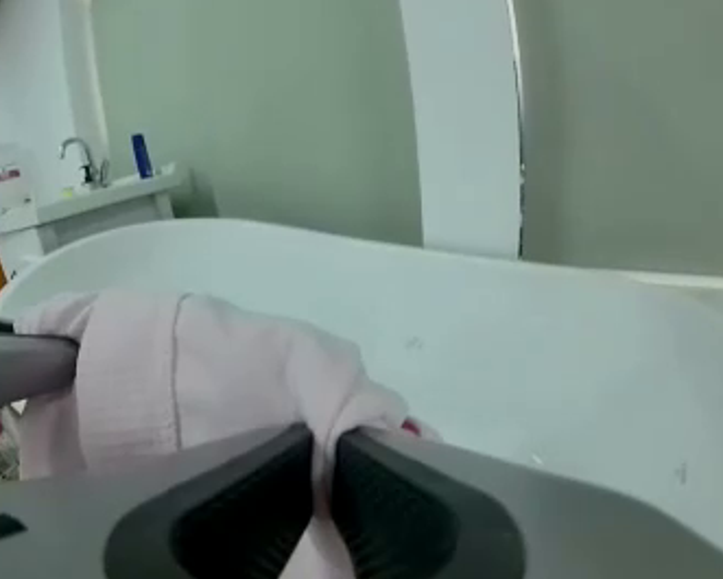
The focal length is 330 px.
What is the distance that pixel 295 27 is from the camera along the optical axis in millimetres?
772

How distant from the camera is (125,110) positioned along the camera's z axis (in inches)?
46.60

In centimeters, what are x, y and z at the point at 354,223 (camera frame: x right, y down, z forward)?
(-1.7, -19.3, 96.7)

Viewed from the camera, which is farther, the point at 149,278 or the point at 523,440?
the point at 149,278

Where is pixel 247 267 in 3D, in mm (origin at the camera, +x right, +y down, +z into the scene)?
(-307, -57, 858)

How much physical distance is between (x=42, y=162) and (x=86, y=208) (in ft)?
5.16

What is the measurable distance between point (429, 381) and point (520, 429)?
0.762 feet

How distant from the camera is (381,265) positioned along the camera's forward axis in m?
0.76

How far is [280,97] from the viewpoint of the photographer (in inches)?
34.86

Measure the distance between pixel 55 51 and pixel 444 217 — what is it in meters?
2.03

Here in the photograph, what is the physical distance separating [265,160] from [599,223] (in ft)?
3.19

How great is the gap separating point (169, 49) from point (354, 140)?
89.1 cm

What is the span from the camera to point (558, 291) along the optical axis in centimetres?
62.6

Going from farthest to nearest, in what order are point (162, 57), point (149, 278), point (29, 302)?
1. point (162, 57)
2. point (149, 278)
3. point (29, 302)

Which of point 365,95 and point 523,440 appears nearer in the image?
point 523,440

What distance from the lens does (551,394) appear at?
2.157ft

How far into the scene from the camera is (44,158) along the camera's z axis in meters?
1.42

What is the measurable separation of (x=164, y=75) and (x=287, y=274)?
1.01 meters

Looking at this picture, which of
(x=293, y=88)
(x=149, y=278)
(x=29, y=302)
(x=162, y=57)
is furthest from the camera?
(x=162, y=57)

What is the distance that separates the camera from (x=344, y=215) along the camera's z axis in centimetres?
96.9

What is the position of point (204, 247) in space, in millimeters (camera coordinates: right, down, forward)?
(-439, -113, 854)

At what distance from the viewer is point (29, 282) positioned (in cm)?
46.8

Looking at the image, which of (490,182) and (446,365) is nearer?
(490,182)
